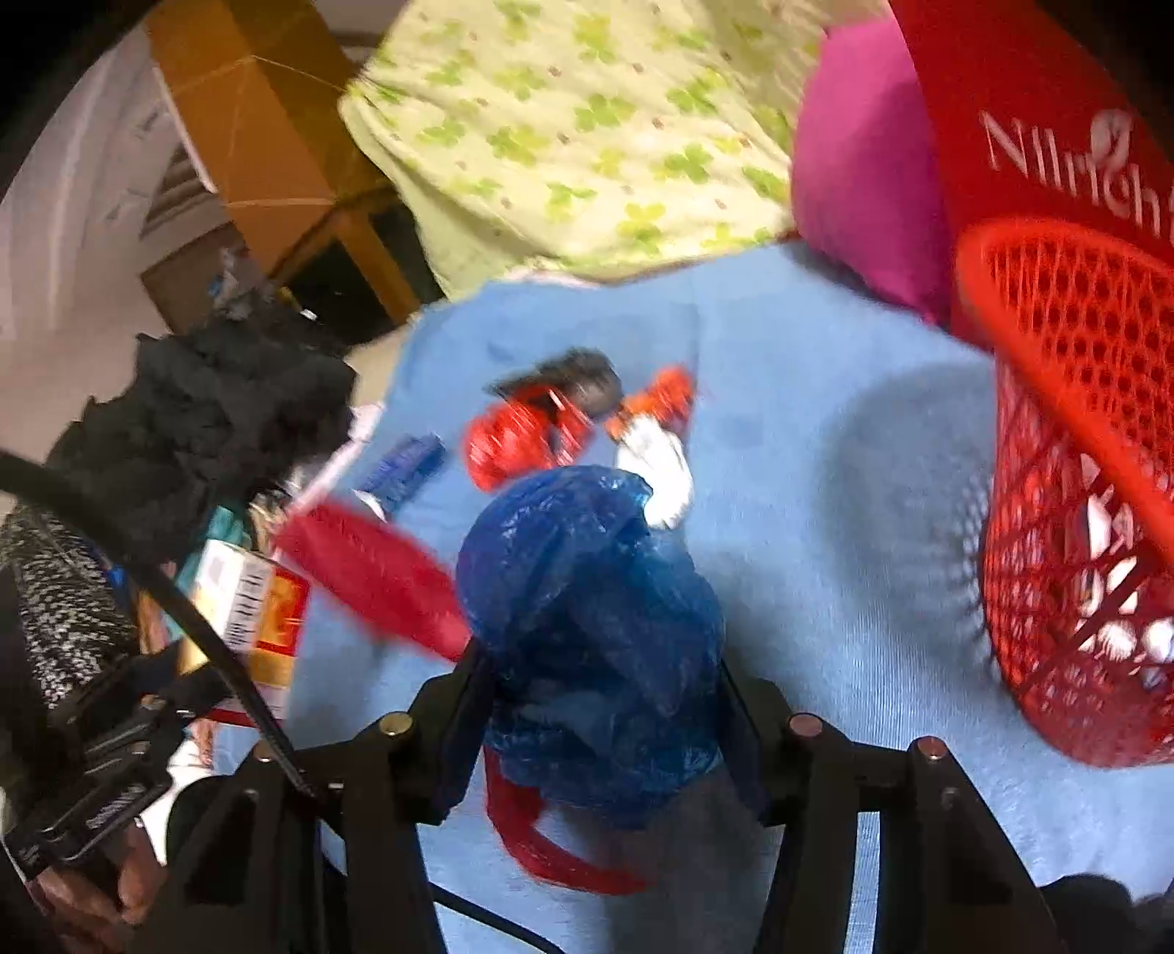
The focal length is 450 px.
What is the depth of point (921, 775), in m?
0.055
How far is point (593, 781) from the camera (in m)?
0.099
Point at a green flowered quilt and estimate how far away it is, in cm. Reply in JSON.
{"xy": [601, 140], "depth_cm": 69.3}
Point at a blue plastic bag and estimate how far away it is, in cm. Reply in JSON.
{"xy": [596, 621], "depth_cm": 9.4}
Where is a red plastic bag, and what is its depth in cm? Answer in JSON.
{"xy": [365, 561], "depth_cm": 13.8}
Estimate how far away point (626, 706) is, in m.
0.095
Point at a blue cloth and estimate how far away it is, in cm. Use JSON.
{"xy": [841, 435], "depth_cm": 24.4}
